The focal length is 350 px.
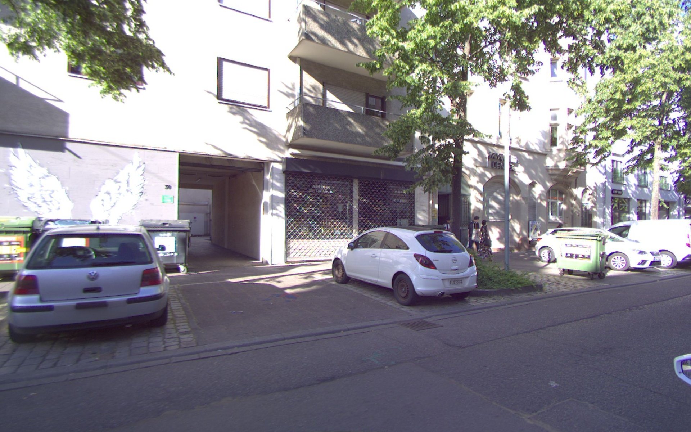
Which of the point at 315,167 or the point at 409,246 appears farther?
the point at 315,167

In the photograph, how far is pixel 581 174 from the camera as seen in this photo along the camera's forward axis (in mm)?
22468

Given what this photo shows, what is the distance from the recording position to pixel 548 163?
20.3 meters

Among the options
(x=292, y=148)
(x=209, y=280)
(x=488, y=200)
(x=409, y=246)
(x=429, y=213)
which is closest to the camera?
(x=409, y=246)

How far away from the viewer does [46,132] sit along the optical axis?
9.15 m

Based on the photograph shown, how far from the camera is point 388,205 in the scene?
1459cm

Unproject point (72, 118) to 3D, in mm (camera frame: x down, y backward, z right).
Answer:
(-2559, -9424, -7325)

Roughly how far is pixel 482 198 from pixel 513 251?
2.90m

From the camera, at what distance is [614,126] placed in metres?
17.0

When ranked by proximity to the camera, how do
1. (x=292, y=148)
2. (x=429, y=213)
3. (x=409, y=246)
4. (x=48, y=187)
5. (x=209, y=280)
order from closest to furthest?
(x=409, y=246)
(x=209, y=280)
(x=48, y=187)
(x=292, y=148)
(x=429, y=213)

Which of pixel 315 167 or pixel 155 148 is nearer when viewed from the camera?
pixel 155 148

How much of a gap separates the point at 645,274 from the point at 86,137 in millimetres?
16724

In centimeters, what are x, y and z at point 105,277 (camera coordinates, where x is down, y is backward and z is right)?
(69, -430, -294)

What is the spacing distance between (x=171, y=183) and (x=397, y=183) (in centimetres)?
856

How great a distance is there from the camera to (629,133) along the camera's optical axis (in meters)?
14.7

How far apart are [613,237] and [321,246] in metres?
10.5

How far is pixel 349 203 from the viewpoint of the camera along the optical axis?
13584 mm

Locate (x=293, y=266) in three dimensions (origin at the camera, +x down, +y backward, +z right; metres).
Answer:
(1.47, -11.18, -1.72)

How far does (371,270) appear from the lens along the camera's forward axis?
7652 millimetres

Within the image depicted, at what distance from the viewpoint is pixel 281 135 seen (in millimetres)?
12378

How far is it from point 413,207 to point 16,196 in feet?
42.4

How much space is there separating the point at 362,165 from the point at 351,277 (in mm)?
5492
